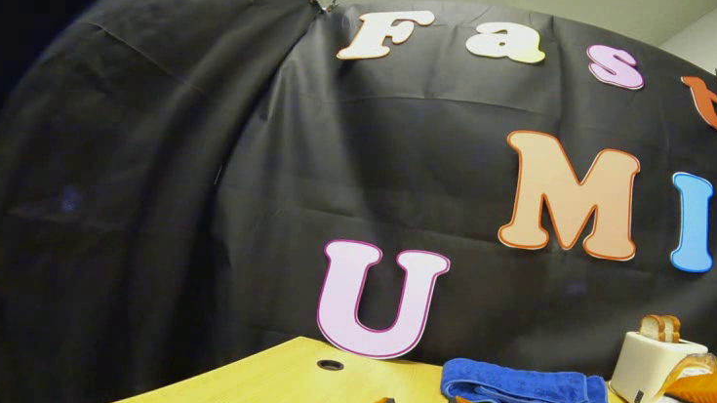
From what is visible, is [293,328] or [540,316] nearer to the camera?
[540,316]

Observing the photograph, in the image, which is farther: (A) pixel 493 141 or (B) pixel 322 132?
(B) pixel 322 132

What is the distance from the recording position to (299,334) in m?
0.697

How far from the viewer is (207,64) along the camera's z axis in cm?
64.0

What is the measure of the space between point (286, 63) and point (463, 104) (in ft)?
1.834

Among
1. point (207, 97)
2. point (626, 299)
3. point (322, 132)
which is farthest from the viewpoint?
point (322, 132)

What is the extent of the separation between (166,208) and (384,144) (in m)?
0.547

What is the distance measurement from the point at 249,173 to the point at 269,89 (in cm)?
30.1

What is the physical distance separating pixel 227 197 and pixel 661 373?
980 mm

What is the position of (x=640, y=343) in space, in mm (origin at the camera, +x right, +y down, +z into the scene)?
(520, 279, 342)

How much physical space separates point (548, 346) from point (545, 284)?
6.49 inches

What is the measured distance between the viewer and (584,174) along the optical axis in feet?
1.949

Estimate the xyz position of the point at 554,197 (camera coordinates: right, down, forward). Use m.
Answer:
(0.430, -0.027, 0.599)

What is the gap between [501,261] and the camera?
604 millimetres

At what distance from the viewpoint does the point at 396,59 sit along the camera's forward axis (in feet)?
2.996

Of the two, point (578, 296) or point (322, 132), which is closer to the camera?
point (578, 296)

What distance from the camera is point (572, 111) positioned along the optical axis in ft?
2.144

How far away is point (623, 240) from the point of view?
509mm

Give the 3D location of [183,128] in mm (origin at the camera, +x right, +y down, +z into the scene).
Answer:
(-396, -203, 608)

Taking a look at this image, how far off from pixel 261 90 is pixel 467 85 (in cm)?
56.4

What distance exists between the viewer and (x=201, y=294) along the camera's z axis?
0.638 meters

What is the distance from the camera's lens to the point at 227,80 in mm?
706

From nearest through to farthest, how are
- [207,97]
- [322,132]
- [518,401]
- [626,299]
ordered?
[518,401], [626,299], [207,97], [322,132]
